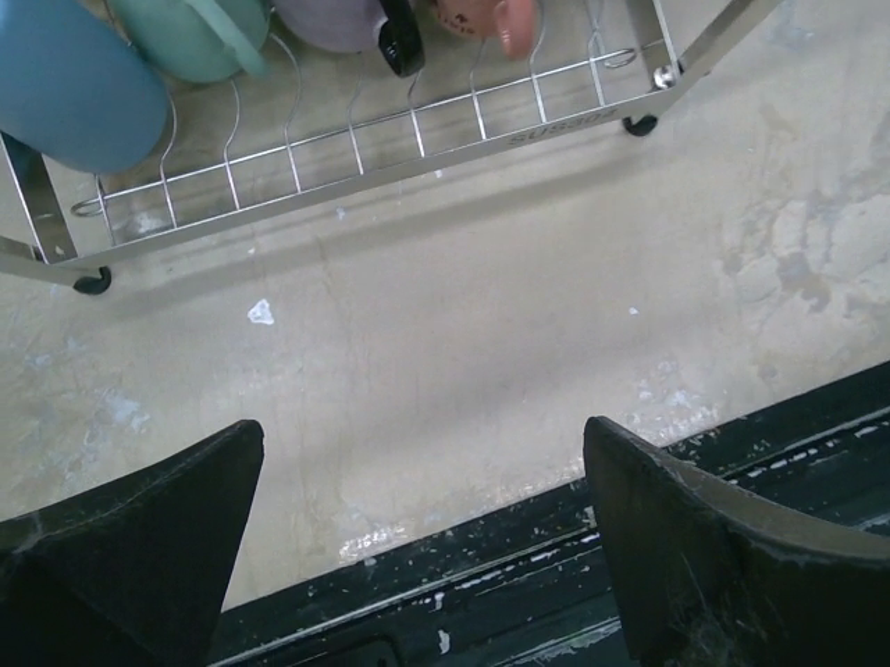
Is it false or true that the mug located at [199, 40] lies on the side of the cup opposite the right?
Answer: true
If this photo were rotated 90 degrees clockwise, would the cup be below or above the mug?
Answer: below
